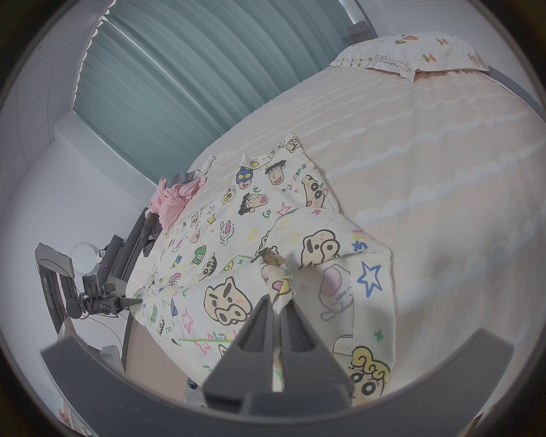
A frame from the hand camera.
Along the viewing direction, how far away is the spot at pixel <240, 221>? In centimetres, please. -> 24 cm.
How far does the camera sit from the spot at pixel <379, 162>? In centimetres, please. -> 15 cm.
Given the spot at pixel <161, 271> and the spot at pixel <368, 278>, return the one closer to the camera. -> The spot at pixel <368, 278>.
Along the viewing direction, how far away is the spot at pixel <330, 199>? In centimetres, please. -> 15 cm.
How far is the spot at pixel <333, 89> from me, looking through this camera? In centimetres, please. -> 36 cm.
